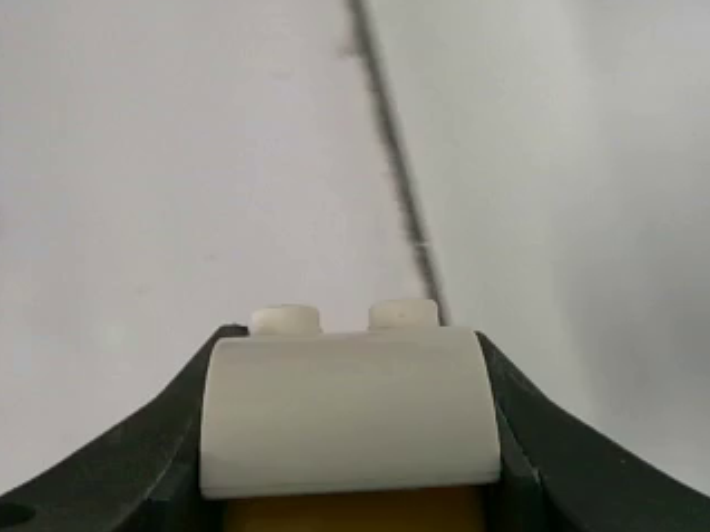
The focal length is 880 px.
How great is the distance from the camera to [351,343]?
11.0 cm

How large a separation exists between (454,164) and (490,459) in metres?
0.277

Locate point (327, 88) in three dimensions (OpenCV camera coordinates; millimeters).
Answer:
(-13, -86, 423)

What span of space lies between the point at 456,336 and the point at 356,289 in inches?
11.55

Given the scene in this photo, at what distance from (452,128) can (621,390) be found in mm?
129

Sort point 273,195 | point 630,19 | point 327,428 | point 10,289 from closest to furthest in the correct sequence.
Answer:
1. point 327,428
2. point 630,19
3. point 273,195
4. point 10,289

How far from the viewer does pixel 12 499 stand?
0.082 meters

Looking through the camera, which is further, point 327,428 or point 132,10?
point 132,10

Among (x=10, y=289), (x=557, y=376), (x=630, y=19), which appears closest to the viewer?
(x=630, y=19)

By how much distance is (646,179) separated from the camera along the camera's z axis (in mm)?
299

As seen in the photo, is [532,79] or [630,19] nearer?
[630,19]

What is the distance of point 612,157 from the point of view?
1.014 feet

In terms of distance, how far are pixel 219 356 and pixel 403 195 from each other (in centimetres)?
28.2

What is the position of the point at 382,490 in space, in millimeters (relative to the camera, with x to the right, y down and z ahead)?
(3, 27, 106)

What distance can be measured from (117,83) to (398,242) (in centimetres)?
29.9

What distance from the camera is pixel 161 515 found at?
0.256ft

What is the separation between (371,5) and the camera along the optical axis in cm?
40.7

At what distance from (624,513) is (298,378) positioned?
0.139 ft

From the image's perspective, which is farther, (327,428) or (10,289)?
(10,289)

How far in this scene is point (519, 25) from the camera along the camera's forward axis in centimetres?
34.2

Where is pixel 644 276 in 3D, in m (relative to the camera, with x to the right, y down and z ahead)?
(0.099, 0.003, 0.300)

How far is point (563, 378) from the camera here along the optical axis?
0.325 metres

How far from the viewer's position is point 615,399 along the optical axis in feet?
1.011
